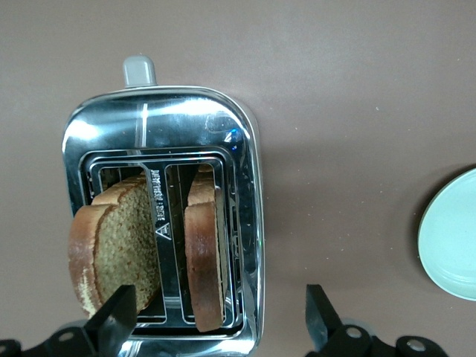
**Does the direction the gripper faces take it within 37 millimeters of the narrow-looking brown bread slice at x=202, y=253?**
Yes

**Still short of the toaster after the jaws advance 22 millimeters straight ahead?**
Yes

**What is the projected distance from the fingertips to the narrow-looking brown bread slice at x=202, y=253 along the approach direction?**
22 millimeters

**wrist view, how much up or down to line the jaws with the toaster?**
95 millimeters up

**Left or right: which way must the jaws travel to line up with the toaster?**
Left

